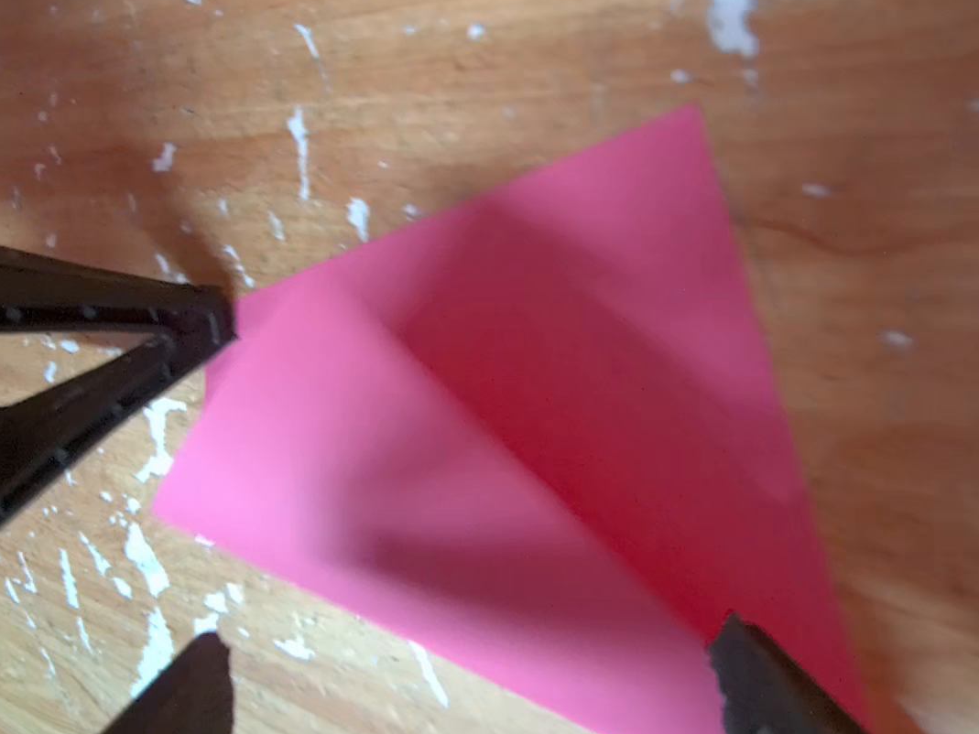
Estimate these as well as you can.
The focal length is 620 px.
Query: How far are the tips of the gripper jaws from the paper at column 491, row 445, in m? Just the number.
Result: 0.052
